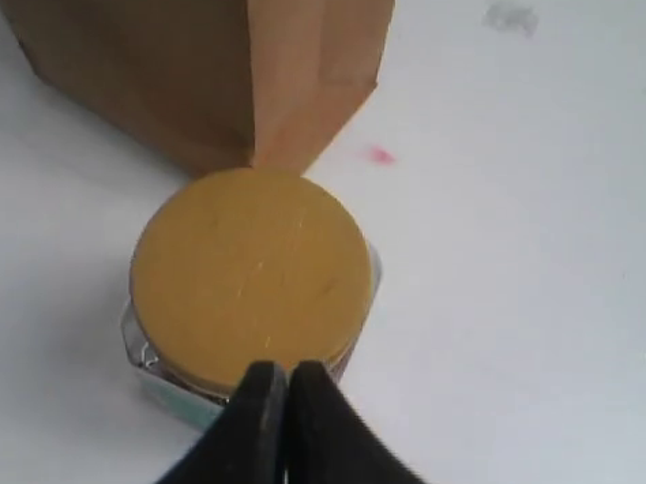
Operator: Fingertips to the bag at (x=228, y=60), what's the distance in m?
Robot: 0.225
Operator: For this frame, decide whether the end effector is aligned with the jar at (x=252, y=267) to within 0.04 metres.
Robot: Yep
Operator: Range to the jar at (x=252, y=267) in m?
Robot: 0.257
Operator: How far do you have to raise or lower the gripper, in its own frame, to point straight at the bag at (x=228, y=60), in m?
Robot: 0.050 up
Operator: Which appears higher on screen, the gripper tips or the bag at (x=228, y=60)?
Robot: The bag at (x=228, y=60)
